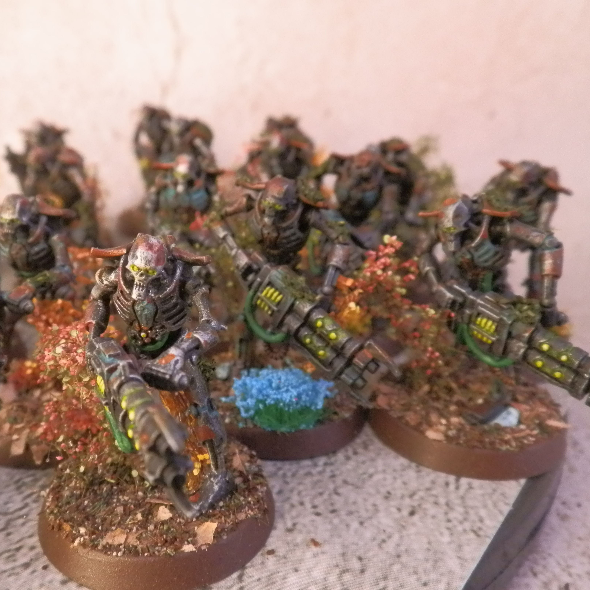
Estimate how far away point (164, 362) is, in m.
0.066
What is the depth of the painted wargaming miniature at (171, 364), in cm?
7.5
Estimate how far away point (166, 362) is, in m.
0.066
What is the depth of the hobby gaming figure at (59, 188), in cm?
15.9
